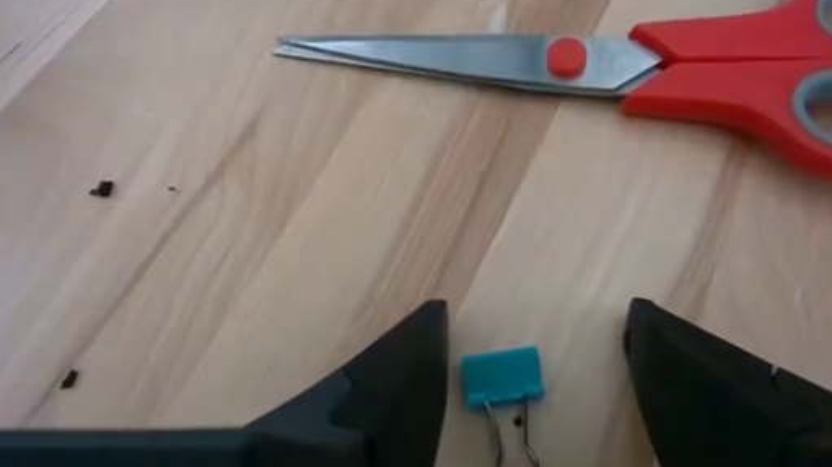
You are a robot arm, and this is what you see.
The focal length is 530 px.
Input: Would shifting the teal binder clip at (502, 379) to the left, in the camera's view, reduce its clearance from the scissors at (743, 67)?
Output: no
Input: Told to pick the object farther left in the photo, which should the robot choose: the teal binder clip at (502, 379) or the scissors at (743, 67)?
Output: the teal binder clip
